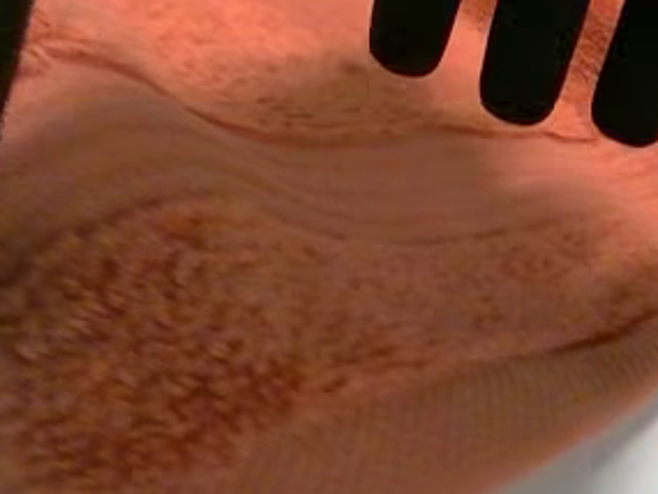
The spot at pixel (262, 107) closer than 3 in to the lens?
nope

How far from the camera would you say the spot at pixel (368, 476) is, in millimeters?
109 mm

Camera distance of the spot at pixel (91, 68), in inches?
5.5 in

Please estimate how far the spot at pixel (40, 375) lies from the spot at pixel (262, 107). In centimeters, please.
7.0 cm

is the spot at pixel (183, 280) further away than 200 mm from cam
nope

